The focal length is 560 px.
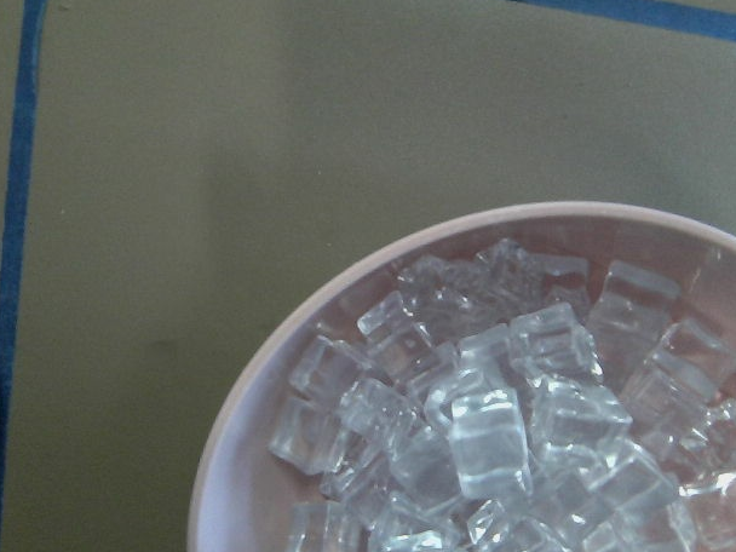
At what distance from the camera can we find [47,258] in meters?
0.25

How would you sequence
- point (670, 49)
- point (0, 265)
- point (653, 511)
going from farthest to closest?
1. point (0, 265)
2. point (670, 49)
3. point (653, 511)

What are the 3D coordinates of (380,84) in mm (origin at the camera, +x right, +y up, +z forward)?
(5, 79, 230)

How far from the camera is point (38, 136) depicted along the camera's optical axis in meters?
0.24

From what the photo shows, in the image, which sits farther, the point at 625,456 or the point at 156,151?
the point at 156,151

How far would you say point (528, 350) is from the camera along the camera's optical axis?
0.19 metres

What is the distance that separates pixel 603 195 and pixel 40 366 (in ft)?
0.85

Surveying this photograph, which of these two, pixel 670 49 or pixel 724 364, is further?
pixel 670 49

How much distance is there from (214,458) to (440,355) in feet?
0.28

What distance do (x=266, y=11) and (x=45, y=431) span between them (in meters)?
0.21

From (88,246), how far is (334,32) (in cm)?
13.9

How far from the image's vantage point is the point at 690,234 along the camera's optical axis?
0.454 feet

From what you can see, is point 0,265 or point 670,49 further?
point 0,265

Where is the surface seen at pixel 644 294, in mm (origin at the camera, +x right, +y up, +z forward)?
(93, -6, 187)

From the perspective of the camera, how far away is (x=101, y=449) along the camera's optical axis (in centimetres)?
25.8

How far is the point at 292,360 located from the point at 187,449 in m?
0.10

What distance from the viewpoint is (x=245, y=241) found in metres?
0.24

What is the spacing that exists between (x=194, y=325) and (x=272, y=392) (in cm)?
7.9

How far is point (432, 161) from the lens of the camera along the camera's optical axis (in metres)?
0.23

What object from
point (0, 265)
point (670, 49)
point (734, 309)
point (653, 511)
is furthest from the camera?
point (0, 265)

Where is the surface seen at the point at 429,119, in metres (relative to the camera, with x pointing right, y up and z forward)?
(0.025, 0.065, 0.232)

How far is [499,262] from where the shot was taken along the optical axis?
0.614ft

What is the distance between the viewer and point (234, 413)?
0.15 meters
